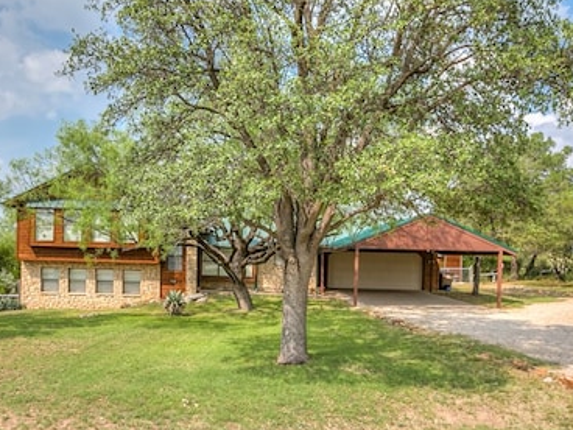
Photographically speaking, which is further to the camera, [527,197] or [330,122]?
[527,197]

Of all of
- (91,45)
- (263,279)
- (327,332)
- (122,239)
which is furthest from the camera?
(263,279)

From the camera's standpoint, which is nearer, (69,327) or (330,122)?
(330,122)

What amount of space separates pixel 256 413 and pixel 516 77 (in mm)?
6457

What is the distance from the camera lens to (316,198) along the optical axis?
7541 millimetres

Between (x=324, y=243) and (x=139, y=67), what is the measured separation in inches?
682

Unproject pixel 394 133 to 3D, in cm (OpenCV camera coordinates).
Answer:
(167, -127, 787)

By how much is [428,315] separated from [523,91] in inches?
433

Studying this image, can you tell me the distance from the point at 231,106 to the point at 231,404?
4.43m

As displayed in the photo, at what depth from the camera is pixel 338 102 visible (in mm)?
6465

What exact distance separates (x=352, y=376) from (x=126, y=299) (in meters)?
17.2

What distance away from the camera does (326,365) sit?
8844mm

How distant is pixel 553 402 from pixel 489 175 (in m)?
3.56

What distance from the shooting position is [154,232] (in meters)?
15.2

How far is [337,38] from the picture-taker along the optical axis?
286 inches

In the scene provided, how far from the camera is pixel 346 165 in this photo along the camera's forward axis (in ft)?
22.6

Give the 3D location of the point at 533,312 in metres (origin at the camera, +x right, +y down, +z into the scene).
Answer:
(9.29, 3.76, 18.93)

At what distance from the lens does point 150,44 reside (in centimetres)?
852

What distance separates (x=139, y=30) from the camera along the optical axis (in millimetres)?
8551

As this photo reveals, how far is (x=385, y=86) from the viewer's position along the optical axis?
845 cm

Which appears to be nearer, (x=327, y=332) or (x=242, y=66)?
(x=242, y=66)

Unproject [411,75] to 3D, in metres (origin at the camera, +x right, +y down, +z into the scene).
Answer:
(2.14, -2.40, 8.80)

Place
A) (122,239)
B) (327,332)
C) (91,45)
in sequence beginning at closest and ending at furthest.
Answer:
(91,45) → (327,332) → (122,239)
